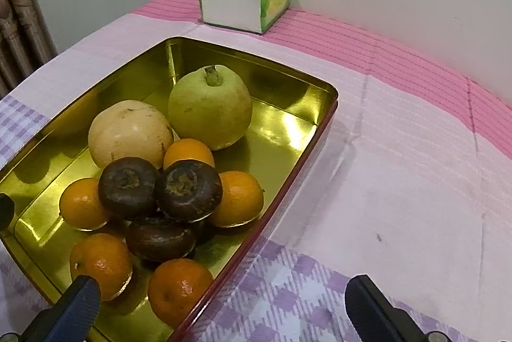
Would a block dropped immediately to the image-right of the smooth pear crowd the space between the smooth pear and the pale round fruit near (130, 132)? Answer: No.
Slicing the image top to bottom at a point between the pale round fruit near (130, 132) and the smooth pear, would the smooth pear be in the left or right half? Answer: Right.
